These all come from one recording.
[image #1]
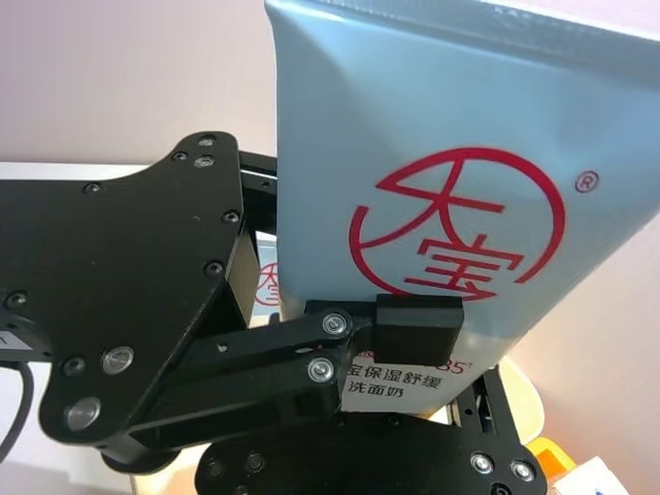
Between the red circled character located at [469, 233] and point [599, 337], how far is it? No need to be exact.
My estimate is 34 cm.
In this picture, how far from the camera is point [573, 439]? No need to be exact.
Point [573, 439] sits about 36 cm away.
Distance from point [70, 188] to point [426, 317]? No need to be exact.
Straight line: 8 cm.
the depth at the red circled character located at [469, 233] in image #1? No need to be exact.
Approximately 8 cm.
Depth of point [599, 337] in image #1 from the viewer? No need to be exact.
34 cm, roughly.
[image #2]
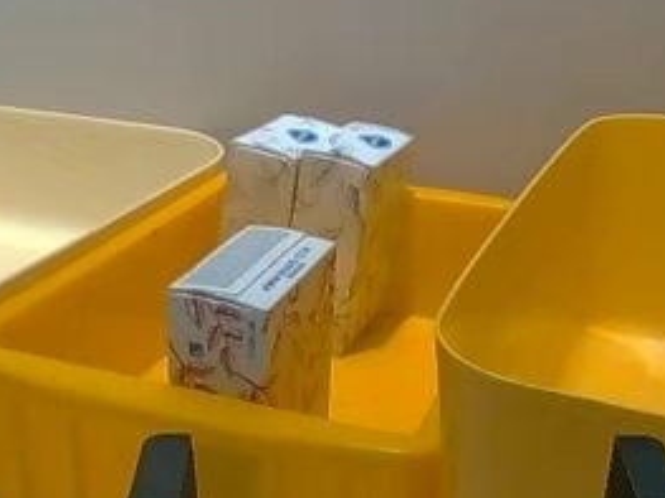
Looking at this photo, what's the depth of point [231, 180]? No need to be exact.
Roughly 47 cm from the viewpoint.
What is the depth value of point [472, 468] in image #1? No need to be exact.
It's about 11 cm away.
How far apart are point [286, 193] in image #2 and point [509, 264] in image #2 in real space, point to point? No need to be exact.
15 cm or so.
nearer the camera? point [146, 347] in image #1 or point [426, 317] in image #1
Closer: point [146, 347] in image #1
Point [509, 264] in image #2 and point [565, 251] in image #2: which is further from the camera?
Point [565, 251] in image #2 is farther.
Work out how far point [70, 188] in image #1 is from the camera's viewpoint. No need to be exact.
Maybe 8 cm.
